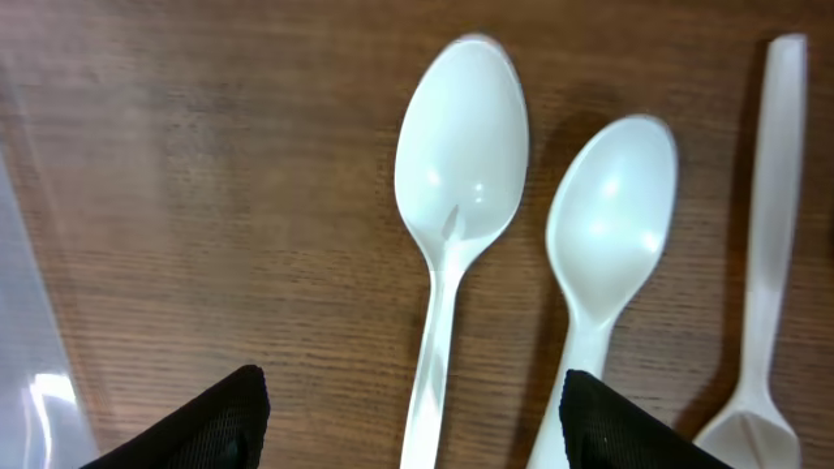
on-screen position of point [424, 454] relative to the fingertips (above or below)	below
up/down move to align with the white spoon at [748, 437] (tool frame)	down by 4 cm
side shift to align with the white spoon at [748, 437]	right by 11 cm
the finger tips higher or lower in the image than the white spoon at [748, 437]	higher
